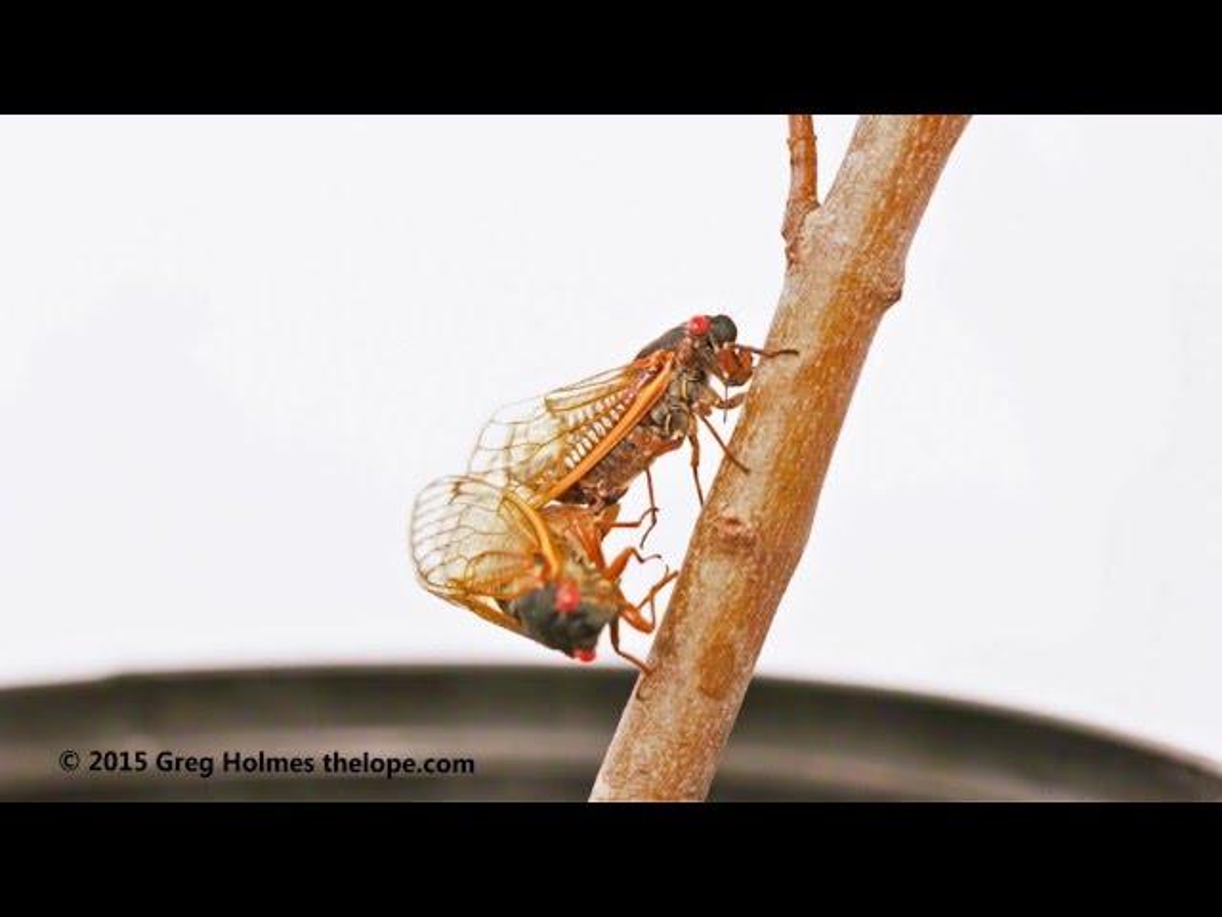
What's the physical length of the periodical cicada at (621, 419)?
A. 10 mm
B. 15 mm
C. 24 mm
D. 37 mm
-> D. 37 mm
How wide is the mating cicada pair, for grasping purposes?
-> 26 mm
Where along the depth axis is the mating cicada pair, counting from the camera?
A. 52 mm
B. 108 mm
C. 227 mm
-> C. 227 mm
